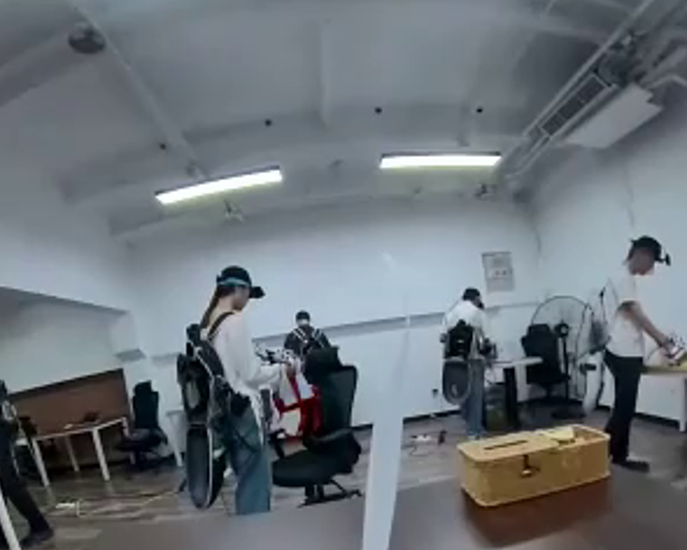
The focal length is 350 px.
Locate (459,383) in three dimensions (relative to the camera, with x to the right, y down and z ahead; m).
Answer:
(1.124, 0.991, 3.153)

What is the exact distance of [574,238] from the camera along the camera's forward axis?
400.4 centimetres

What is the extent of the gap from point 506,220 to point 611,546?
5.12 meters

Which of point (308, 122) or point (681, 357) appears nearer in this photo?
point (681, 357)

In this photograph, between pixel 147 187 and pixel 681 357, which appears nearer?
pixel 681 357

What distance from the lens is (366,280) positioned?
15.623ft

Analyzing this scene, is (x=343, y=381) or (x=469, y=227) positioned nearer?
(x=343, y=381)

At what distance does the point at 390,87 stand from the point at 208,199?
97.34 inches

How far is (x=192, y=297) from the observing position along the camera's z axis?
470.4 cm

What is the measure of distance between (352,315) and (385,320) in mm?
437

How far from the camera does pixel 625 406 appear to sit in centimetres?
190.9

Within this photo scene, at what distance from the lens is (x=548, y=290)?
4.57 m

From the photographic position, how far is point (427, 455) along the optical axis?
292.6 centimetres

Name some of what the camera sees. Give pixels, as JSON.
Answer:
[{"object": "sheet", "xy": [376, 436]}]

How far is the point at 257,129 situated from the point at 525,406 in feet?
14.74

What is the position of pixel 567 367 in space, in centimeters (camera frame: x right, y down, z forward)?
(278.1, 98.0, 381.6)

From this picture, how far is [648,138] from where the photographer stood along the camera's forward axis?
9.196 ft

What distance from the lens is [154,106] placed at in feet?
9.59
